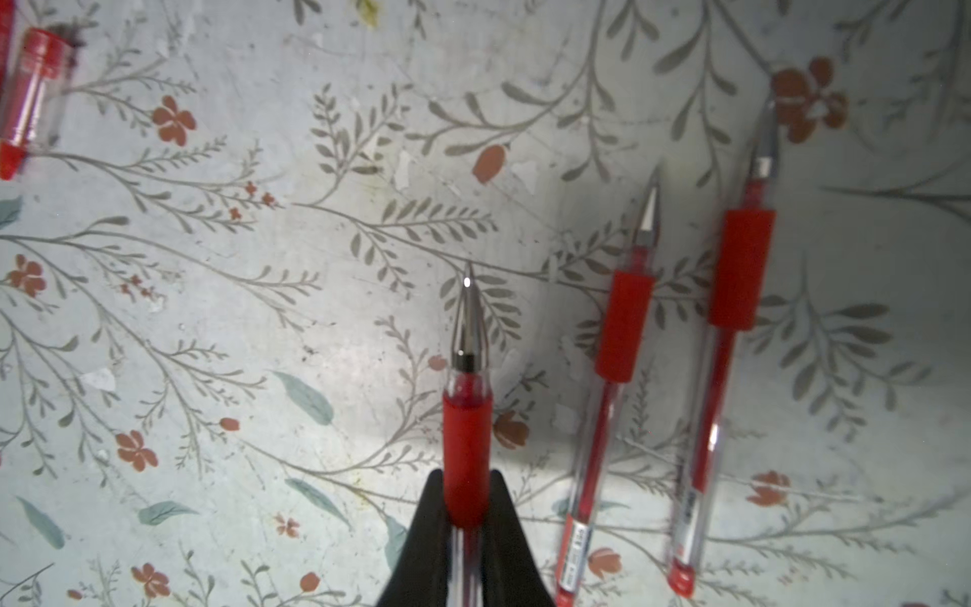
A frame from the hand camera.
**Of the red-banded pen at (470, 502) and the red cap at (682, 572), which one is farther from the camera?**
The red cap

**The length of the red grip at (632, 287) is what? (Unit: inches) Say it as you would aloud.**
One inch

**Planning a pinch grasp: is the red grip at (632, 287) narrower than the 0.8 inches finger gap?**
Yes

